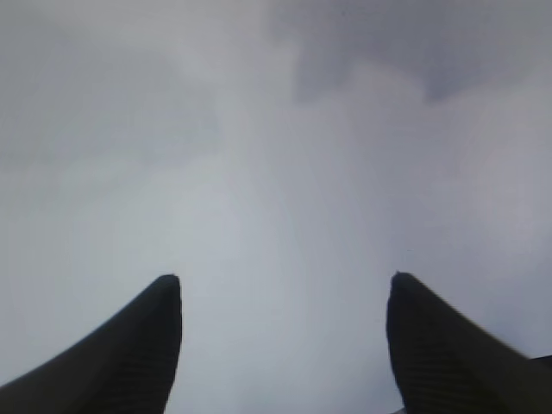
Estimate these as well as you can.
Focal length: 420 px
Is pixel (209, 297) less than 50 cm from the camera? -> yes
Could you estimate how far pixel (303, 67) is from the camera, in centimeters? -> 22.3 cm from the camera.
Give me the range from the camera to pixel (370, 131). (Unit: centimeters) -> Roughly 23.1 cm.
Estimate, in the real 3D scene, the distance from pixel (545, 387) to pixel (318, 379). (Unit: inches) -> That's roughly 8.8 in.
